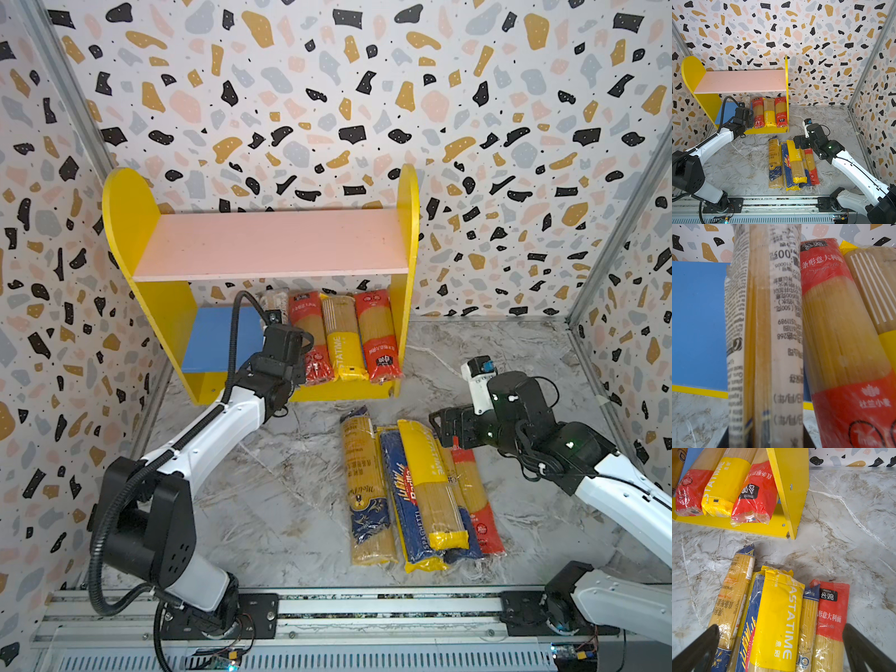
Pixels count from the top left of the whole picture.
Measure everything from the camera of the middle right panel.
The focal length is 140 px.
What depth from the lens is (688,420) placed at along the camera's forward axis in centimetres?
24.3

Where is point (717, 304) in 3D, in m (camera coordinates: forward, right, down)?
(0.189, -0.098, -0.042)

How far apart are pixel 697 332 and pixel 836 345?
16.6cm

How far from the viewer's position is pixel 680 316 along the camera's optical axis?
0.584ft

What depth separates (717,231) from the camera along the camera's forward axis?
0.319 metres

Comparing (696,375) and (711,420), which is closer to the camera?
(696,375)

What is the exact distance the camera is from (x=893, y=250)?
0.686 ft

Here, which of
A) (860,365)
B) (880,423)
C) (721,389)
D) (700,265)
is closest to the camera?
(880,423)

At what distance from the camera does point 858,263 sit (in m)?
0.196

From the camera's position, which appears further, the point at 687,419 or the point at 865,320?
the point at 687,419

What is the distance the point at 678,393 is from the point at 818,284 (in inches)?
13.06

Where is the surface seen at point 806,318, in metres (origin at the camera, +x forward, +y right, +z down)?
(0.153, 0.024, -0.018)

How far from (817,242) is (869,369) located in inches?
7.08

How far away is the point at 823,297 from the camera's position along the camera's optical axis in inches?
6.13

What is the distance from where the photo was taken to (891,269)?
187 millimetres

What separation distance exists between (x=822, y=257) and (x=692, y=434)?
0.353 metres

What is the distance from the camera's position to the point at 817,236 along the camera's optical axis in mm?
326
